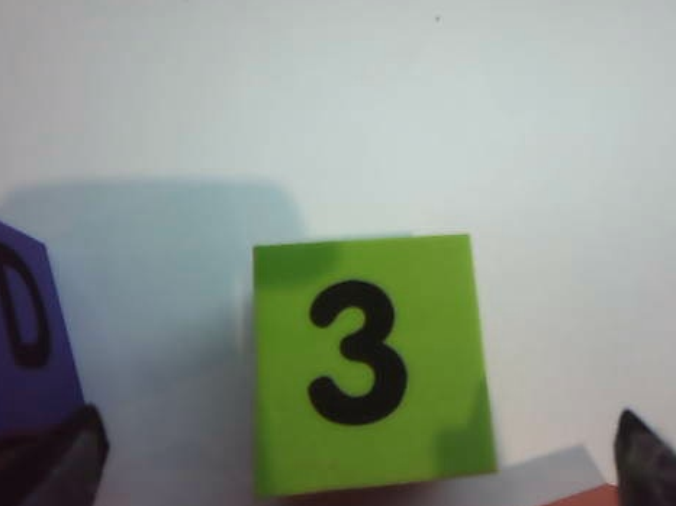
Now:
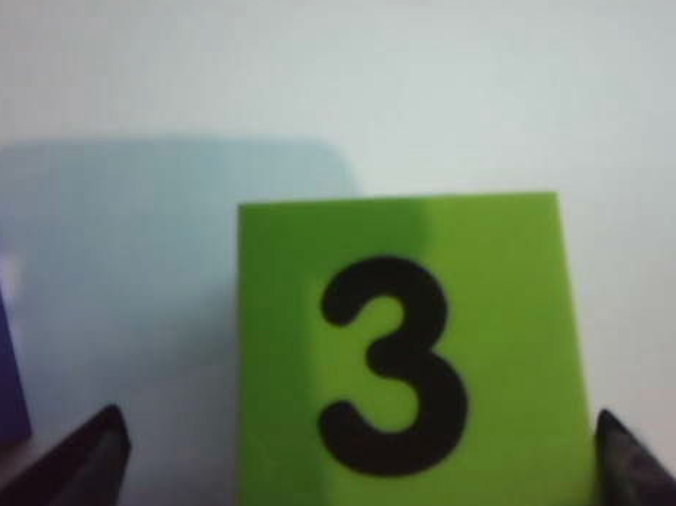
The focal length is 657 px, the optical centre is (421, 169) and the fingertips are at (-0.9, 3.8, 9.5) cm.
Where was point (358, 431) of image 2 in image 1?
[334, 396]
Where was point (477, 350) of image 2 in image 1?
[415, 343]
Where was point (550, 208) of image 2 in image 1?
[465, 246]
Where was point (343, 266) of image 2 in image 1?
[325, 287]
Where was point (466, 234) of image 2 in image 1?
[408, 265]
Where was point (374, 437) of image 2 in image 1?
[345, 399]
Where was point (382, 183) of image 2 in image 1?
[336, 220]
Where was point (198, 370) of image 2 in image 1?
[211, 370]
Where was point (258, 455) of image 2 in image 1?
[269, 413]
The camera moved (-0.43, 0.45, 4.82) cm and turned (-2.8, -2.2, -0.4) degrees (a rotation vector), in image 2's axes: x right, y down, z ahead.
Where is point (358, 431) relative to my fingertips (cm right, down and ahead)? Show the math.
In image 1: (334, 396)
Lens distortion: small
Without the rotation = (334, 396) rotated by (2.8, 2.2, 0.4) degrees = (359, 359)
Shift in y = 359 - 431 = -72 px
Pixels from centre = 359 - 169 = 190 px
Depth = (focal length * move down - pixels from centre * move ahead) / shift = (657 * 0.45 - 190 * 4.82) / (-72) = (295.65 - 915.8) / (-72) = -620.15 / (-72) = 8.6 cm
Right of the camera = (x - centre x) * depth / focal length = (358 - 421) * 8.6 / 657 = -0.8 cm
Down from the camera = (y - centre y) * depth / focal length = (431 - 169) * 8.6 / 657 = 3.4 cm
From the fingertips = (right, down, depth) - fingertips = (-0.8, 3.4, 8.6) - (-0.9, 3.8, 9.5) = (0.1, -0.4, -0.9) cm
Between the fingers? yes
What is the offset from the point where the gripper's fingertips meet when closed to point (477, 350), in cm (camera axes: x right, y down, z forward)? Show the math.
In image 1: (415, 343)
Lens distortion: small
Without the rotation = (415, 343) rotated by (2.8, 2.2, 0.4) degrees = (439, 309)
Shift in y = 309 - 350 = -41 px
Pixels from centre = 309 - 169 = 140 px
Depth = (focal length * move down - pixels from centre * move ahead) / shift = (657 * 0.45 - 140 * 4.82) / (-41) = (295.65 - 674.8) / (-41) = -379.15 / (-41) = 9.2 cm
Right of the camera = (x - centre x) * depth / focal length = (477 - 421) * 9.2 / 657 = 0.8 cm
Down from the camera = (y - centre y) * depth / focal length = (350 - 169) * 9.2 / 657 = 2.5 cm
From the fingertips = (right, down, depth) - fingertips = (0.8, 2.5, 9.2) - (-0.9, 3.8, 9.5) = (1.7, -1.3, -0.3) cm
Between the fingers? maybe
